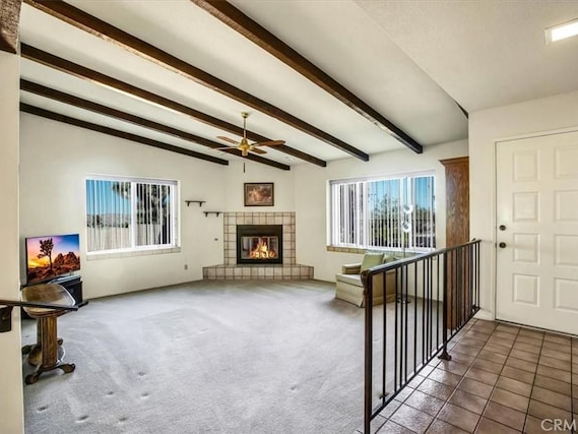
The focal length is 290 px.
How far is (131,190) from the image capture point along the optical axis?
5624 mm

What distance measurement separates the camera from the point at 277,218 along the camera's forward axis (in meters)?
6.76

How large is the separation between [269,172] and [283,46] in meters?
4.32

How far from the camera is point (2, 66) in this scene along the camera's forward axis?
157cm

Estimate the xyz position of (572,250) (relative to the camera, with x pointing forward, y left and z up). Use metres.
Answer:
(2.69, -2.68, -0.32)

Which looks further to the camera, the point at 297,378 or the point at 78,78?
the point at 78,78

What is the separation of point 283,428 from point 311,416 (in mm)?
204

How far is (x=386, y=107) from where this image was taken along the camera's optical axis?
345 centimetres

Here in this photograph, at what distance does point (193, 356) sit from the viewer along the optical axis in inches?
111

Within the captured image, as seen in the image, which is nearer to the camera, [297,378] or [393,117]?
[297,378]

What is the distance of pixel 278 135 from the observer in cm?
494

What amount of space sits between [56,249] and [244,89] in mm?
3601

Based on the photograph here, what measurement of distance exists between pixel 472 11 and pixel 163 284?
20.1 feet

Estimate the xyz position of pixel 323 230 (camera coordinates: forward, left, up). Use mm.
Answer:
(6289, -750, -284)

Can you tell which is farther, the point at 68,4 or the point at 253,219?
the point at 253,219

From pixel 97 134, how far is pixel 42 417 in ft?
14.6

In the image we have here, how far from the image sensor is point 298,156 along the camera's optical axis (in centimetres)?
564

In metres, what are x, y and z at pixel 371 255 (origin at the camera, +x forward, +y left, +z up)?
(4.72, -1.34, -0.63)

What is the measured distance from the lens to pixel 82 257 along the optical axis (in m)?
4.93

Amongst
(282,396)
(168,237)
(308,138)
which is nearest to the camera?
(282,396)

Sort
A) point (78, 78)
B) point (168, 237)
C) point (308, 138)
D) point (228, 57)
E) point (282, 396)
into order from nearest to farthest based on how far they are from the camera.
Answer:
point (282, 396), point (228, 57), point (78, 78), point (308, 138), point (168, 237)

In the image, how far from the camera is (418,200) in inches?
194

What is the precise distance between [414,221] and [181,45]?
4174mm
